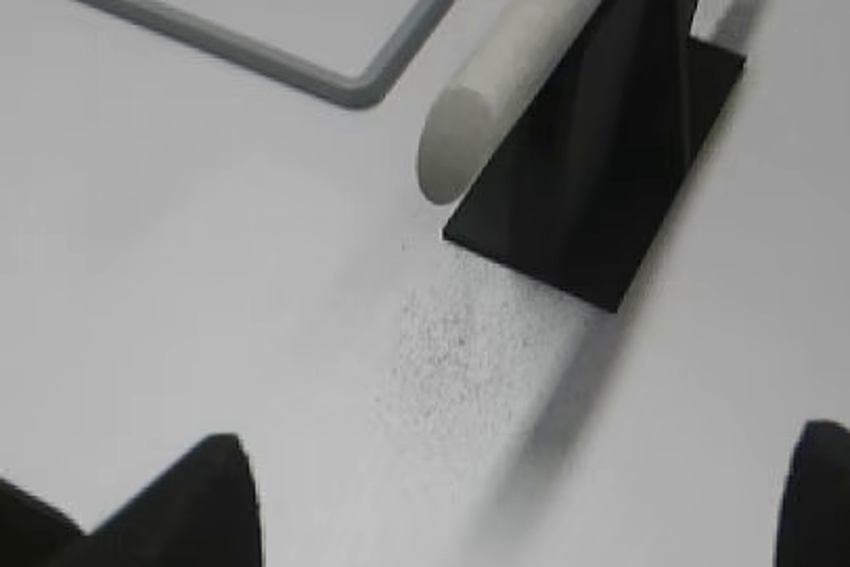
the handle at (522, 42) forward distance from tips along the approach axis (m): 0.173
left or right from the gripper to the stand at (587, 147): right
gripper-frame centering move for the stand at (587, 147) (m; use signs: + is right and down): [0.026, 0.030]
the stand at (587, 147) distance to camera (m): 0.367
